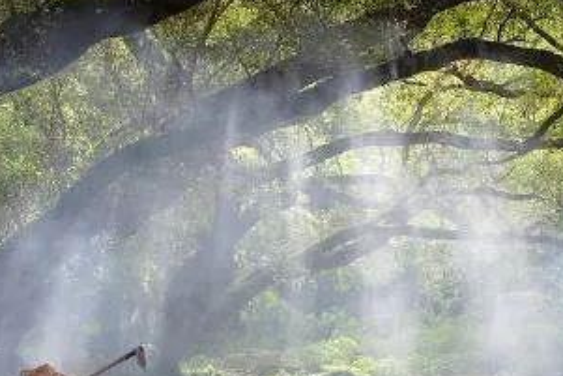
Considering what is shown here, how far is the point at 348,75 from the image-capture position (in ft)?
50.1

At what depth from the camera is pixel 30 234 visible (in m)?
15.9

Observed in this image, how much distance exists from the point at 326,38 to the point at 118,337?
20932 mm

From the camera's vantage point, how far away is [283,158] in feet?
82.6

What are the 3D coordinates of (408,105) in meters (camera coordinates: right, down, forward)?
(2.54, -1.63, 22.08)

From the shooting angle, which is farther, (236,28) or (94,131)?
(94,131)

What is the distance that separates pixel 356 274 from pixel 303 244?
48.9 ft

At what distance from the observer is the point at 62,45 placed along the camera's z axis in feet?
36.7

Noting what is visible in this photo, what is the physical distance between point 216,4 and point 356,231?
13710 millimetres

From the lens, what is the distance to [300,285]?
163 feet

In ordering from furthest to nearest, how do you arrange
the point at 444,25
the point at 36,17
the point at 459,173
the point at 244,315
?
1. the point at 244,315
2. the point at 459,173
3. the point at 444,25
4. the point at 36,17

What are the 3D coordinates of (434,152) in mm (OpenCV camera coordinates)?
(3794, -873, 27300)

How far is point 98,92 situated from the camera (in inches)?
826

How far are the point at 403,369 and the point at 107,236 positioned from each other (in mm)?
18549

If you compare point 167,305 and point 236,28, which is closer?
point 236,28

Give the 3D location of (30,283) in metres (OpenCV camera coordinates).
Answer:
(-3.72, 1.42, 16.40)

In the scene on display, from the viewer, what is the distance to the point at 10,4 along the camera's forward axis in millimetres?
12104

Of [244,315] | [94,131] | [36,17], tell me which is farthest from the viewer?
[244,315]

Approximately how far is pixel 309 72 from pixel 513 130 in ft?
31.5

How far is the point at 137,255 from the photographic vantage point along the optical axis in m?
29.7

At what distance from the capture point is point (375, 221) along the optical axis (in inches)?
1077

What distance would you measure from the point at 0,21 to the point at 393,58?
202 inches

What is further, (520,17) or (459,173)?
(459,173)
